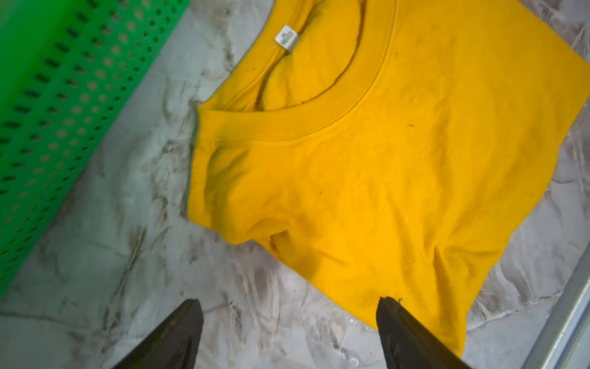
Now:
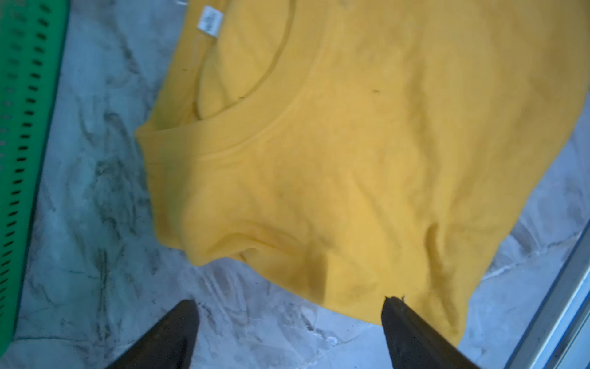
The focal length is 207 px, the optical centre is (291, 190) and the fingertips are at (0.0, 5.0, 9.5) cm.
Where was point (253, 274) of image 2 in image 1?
[294, 280]
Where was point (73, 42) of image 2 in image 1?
[181, 33]
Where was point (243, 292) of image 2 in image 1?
[279, 298]
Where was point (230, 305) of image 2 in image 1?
[262, 309]
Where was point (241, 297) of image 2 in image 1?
[276, 303]
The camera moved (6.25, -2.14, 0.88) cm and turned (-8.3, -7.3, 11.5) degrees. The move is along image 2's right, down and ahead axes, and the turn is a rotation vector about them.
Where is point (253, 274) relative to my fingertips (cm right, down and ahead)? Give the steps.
Match in image 1: (294, 280)
Lens distortion: small
With the camera's turn undone = (294, 280) rotated by (8.3, 7.3, -11.5) degrees = (334, 243)
Disparity in x = 334 - 253 = 81 px
Pixels from centre = 334 - 291 = 43 px
Depth = (focal length * move right - pixels from centre * move ahead) / disparity = (207 * 6.25 - 43 * 0.88) / 81 = (1293.75 - 37.84) / 81 = 1255.91 / 81 = 15.5 cm
Right of the camera ~ -2.8 cm
Down from the camera ~ 5.8 cm
From the fingertips = (right, down, depth) - fingertips = (-2.8, 5.8, 15.5) - (0.0, 5.0, 9.5) = (-2.8, 0.8, 6.0) cm
Between the fingers? no
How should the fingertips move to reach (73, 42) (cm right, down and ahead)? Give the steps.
Match in image 1: (181, 33)
Lens distortion: small
With the camera's turn undone = (181, 33) rotated by (8.3, 7.3, -11.5) degrees = (169, 19)
Disparity in x = 169 - 73 = 96 px
Pixels from centre = 169 - 291 = -122 px
Depth = (focal length * move right - pixels from centre * move ahead) / disparity = (207 * 6.25 - (-122) * 0.88) / 96 = (1293.75 - (-107.36)) / 96 = 1401.11 / 96 = 14.6 cm
Right of the camera ~ -15.4 cm
Down from the camera ~ -9.8 cm
From the fingertips = (right, down, depth) - fingertips = (-15.4, -9.8, 14.6) - (0.0, 5.0, 9.5) = (-15.4, -14.8, 5.1) cm
Between the fingers? no
